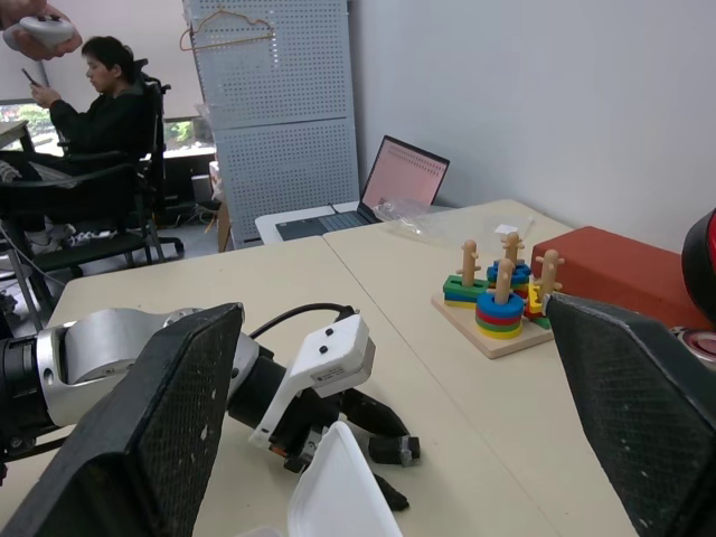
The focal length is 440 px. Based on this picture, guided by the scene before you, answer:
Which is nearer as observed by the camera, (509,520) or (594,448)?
(594,448)

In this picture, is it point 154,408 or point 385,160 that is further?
point 385,160

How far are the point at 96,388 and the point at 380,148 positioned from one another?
1.11 m

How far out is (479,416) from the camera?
0.39 meters

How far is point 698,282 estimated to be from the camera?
39.7 centimetres

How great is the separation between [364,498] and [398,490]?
0.11 metres

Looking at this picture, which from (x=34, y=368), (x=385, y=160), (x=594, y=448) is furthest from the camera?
(x=385, y=160)

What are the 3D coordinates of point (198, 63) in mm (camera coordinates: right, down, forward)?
(-467, -630, 1317)

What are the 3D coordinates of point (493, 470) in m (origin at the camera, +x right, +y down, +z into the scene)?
(0.110, 0.156, 0.342)

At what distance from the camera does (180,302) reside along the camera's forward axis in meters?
0.59

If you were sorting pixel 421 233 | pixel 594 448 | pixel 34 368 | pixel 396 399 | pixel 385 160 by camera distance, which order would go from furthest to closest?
pixel 385 160
pixel 421 233
pixel 396 399
pixel 34 368
pixel 594 448

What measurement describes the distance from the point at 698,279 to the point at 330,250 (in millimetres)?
491

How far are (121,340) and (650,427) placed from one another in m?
0.28

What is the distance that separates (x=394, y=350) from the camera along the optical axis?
0.48 m

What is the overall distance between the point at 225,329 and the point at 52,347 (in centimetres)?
23.3

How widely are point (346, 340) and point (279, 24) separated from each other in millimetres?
1346

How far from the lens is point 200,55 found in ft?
4.30

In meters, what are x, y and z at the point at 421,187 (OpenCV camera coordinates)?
(0.163, -0.199, 1.048)

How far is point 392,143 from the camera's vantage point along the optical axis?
1.22 m

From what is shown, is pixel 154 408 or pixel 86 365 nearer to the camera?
pixel 154 408

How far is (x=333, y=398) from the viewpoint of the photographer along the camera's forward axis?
0.33 m

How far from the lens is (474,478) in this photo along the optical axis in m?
0.34

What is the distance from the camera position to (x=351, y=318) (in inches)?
12.32
